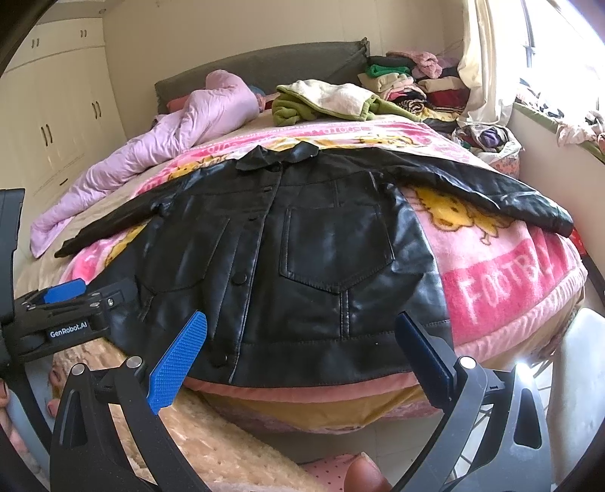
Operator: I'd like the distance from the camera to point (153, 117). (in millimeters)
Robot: Point (153, 117) has a depth from the camera of 2042 millimeters.
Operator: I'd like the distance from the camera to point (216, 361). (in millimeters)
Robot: Point (216, 361) has a depth from the camera of 201 millimeters.
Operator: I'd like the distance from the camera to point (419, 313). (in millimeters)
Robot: Point (419, 313) has a depth from the camera of 200 millimeters.
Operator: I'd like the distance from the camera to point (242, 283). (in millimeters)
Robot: Point (242, 283) has a depth from the camera of 265 millimeters.
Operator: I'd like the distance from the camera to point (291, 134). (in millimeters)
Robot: Point (291, 134) has a depth from the camera of 775 millimeters.
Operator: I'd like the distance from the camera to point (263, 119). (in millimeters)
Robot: Point (263, 119) has a depth from the camera of 1307 millimeters.
